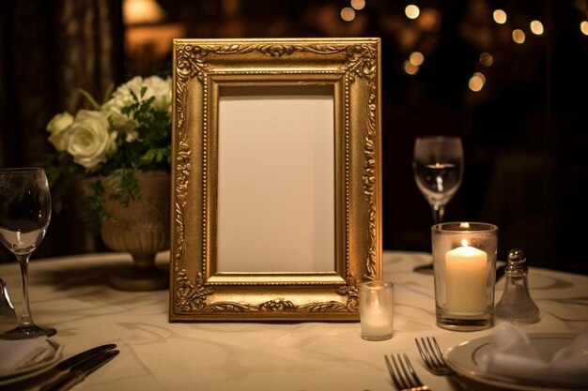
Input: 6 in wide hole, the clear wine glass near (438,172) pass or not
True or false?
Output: true
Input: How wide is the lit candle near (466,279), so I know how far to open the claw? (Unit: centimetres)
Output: That'd be about 4.4 cm.
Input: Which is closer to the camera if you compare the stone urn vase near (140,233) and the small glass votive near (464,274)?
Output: Going with the small glass votive.
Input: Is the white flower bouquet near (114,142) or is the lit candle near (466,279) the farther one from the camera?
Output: It would be the white flower bouquet.
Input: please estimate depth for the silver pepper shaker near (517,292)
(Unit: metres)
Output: I'd estimate 1.266 m.
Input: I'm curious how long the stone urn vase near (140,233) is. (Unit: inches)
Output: Around 6.2 in long.
